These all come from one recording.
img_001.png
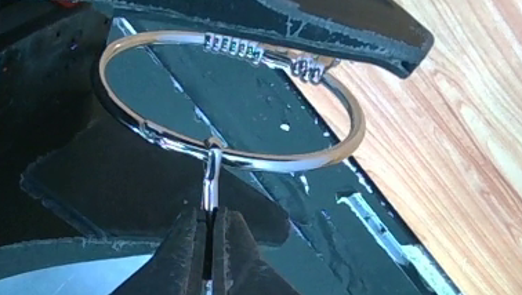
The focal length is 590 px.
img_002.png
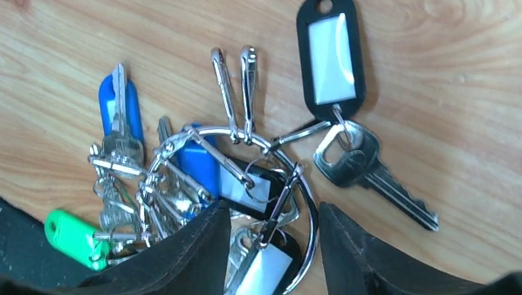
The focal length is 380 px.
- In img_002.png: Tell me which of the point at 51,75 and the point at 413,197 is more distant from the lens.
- It's the point at 51,75.
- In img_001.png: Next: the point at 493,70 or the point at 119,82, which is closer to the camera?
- the point at 493,70
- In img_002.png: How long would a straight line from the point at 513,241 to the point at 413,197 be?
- roughly 3.6 cm
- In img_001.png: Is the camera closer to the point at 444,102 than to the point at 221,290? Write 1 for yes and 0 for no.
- 0
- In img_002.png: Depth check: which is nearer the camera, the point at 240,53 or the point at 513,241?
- The point at 513,241 is nearer.
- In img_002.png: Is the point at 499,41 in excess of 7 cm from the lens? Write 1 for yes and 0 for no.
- 1
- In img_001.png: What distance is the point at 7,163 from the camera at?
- Maybe 15.9 cm.
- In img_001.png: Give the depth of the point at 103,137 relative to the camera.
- Its depth is about 18.0 cm.
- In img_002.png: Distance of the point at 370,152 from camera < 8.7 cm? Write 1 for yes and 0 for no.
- 0
